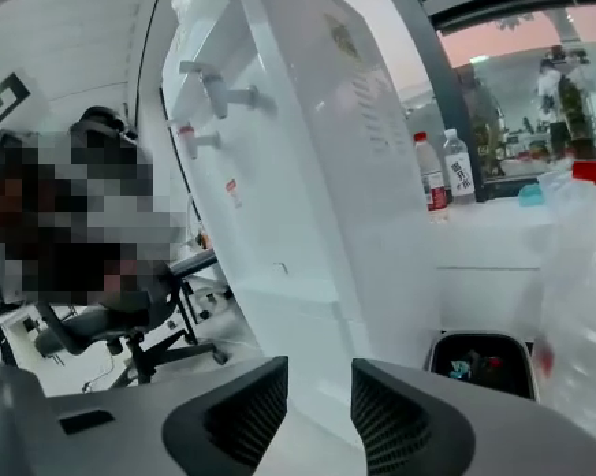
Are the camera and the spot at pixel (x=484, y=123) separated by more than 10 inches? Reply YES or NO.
YES.
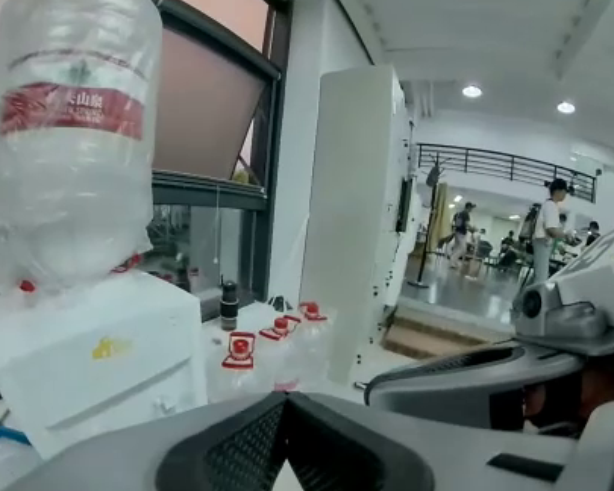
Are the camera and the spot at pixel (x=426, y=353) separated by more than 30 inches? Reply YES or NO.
YES.
